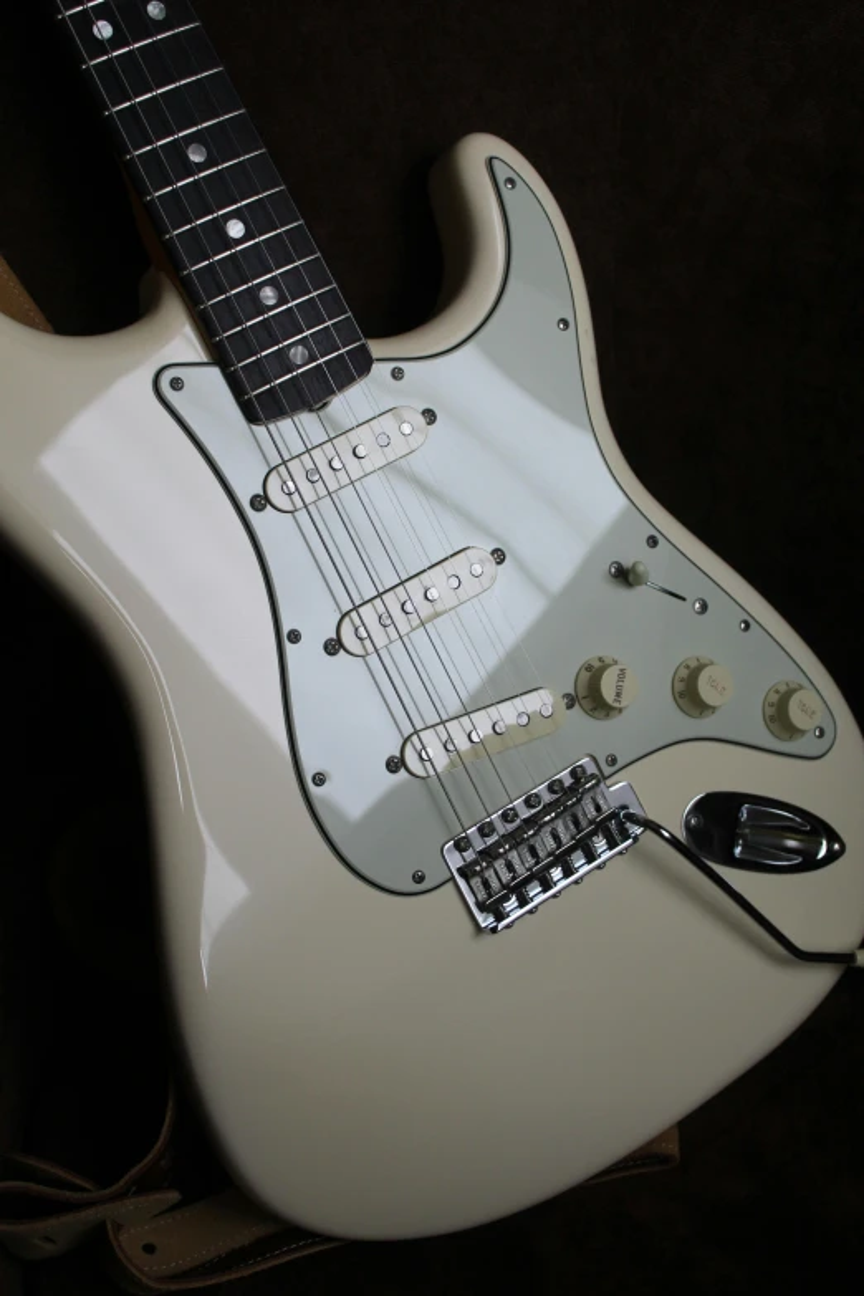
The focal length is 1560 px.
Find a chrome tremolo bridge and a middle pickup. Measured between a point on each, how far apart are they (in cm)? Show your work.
Chrome tremolo bridge: at (542, 844), depth ≈ 62.5 cm
Middle pickup: at (416, 601), depth ≈ 61.7 cm
Difference in the image plane ≈ 10.9 cm
Depth difference = 62.5 − 61.7 = 0.8 cm
Total distance = √(difference in the image plane² + depth difference²) = √(10.9² + 0.8²) = 10.9 cm
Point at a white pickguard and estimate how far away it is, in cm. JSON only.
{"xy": [512, 628], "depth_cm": 63.4}
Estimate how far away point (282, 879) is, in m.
0.59
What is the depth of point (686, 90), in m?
0.78
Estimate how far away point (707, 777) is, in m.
0.66
